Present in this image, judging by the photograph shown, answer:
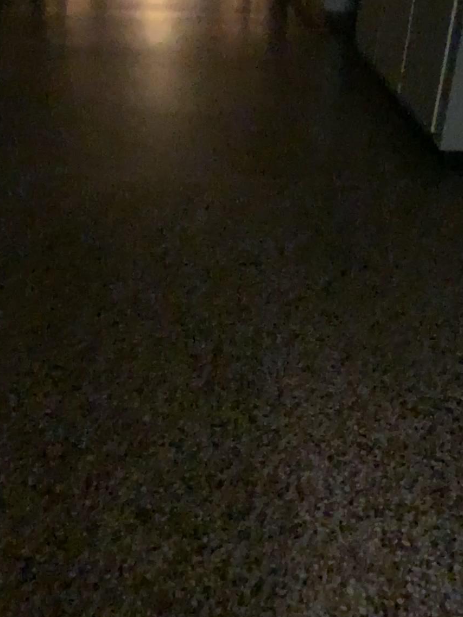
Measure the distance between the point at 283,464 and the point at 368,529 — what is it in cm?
29

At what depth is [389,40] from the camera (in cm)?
481

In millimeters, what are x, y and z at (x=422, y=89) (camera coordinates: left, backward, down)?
(-925, -4217, -1062)

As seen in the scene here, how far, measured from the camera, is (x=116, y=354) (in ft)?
8.22

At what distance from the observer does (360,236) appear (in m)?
3.34

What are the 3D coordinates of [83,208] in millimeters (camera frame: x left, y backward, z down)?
(579, -3431, -394)

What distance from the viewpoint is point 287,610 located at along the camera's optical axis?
5.59ft

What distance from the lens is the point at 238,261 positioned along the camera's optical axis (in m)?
3.08

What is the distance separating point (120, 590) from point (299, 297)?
135 centimetres

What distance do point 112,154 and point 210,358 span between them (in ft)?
5.80

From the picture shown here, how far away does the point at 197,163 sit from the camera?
396 centimetres

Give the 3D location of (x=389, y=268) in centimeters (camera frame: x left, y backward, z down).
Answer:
(-56, -309, -14)

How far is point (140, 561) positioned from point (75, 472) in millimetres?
337

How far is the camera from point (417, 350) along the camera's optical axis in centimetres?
261

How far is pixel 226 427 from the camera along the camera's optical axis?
2.24m

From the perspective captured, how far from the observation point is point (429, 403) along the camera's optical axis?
2371mm
